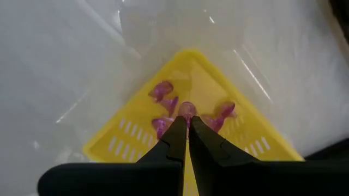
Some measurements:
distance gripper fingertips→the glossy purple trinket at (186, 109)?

0.064 meters

